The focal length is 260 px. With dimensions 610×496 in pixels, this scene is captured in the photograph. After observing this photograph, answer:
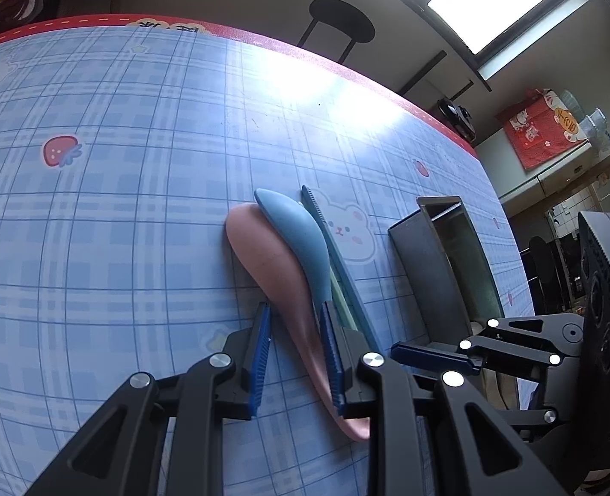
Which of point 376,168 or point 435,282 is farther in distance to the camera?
point 376,168

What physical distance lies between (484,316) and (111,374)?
11.76 inches

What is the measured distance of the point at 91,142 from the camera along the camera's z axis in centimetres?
10.8

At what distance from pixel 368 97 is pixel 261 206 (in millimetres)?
281

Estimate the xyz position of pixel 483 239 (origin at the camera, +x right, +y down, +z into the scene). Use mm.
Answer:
(280, -13, 345)

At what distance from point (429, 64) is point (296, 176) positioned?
54.56 inches

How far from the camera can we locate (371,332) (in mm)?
155

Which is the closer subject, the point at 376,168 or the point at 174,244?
the point at 174,244

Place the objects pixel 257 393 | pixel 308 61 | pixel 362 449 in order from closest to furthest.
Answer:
1. pixel 257 393
2. pixel 362 449
3. pixel 308 61

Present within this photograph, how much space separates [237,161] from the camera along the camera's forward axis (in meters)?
0.159

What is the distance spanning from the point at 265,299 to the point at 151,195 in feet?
0.269

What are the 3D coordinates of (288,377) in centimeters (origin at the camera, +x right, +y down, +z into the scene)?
(-0.8, 6.6, 12.4)

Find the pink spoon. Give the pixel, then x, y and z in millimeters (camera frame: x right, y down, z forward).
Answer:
(283, 280), at (-10, 15, 124)

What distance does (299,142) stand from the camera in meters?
0.196

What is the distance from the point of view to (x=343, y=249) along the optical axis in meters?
0.176

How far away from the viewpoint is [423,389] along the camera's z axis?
75 millimetres

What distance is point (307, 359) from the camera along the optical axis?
0.126m

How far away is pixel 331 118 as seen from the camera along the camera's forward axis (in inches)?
9.28
